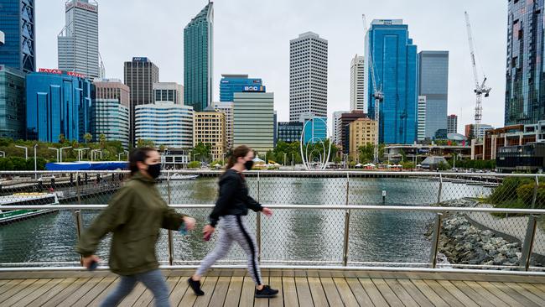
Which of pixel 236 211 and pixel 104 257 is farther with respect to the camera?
pixel 104 257

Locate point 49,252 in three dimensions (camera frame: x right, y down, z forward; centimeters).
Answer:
(-1016, 452, 1392)

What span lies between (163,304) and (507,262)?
41.4 feet

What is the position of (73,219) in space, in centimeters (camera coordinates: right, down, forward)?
(-295, 98, 454)

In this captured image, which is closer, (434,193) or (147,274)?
(147,274)

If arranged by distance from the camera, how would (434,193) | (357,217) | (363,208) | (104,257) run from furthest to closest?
1. (104,257)
2. (357,217)
3. (434,193)
4. (363,208)

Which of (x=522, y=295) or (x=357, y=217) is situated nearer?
(x=522, y=295)

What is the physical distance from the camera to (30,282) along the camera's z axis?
13.9 feet

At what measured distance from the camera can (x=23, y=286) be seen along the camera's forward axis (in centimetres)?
410

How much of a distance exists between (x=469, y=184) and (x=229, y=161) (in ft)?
13.7

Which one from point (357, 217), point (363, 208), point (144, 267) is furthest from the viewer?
point (357, 217)

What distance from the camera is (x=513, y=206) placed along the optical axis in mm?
6219

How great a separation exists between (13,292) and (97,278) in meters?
0.94

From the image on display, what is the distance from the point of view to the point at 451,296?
385 centimetres

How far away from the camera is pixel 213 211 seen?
3457 millimetres

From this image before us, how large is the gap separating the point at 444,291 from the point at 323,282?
156 centimetres

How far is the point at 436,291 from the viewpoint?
13.1 ft

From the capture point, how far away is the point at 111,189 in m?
5.32

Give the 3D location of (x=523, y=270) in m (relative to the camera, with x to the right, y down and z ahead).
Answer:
(3.65, 1.70, 4.45)

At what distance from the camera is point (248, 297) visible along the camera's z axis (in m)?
3.75

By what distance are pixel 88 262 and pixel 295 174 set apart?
10.8 ft

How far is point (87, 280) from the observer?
4.26 m

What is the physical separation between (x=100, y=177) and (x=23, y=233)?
136 inches
